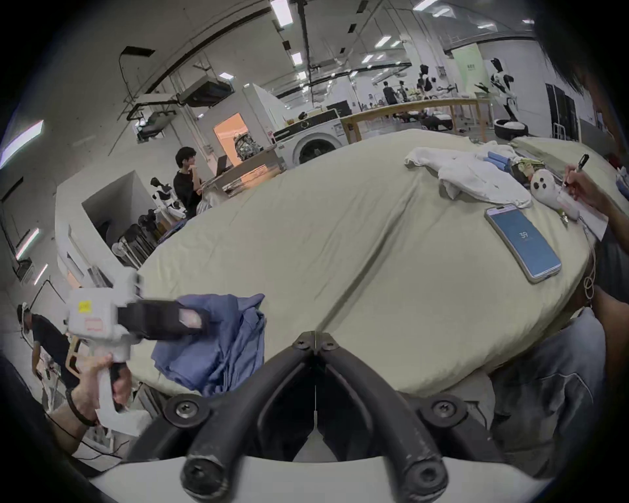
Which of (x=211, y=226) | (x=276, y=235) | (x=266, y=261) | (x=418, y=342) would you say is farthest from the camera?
(x=211, y=226)

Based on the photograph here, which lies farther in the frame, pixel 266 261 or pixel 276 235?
pixel 276 235

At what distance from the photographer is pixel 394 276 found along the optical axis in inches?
9.16

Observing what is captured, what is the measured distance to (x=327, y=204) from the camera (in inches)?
18.32

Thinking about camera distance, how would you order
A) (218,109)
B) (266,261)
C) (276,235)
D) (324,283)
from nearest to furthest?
(324,283) → (266,261) → (276,235) → (218,109)

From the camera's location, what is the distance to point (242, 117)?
4.96 m

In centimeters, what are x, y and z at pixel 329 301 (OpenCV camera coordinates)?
(2.0, 6.8, 24.7)

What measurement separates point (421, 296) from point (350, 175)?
480mm

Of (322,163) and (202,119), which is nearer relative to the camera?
(322,163)

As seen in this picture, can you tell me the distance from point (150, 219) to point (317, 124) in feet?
15.54

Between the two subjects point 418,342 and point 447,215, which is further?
point 447,215

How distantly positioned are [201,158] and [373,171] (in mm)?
6622

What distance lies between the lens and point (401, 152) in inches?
22.92

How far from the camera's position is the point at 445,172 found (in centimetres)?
28.6

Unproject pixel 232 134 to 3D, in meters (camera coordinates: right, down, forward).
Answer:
(-2.941, -4.208, 5.411)

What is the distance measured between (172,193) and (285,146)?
3.50m

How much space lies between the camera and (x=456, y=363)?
125 mm

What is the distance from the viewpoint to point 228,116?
485.2 cm

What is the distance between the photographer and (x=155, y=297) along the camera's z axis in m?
0.49

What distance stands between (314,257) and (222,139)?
7396 mm

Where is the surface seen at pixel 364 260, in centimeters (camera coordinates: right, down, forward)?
(7.5, 1.3, 27.6)

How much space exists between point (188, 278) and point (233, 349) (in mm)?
375

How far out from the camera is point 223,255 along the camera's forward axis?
1.592ft
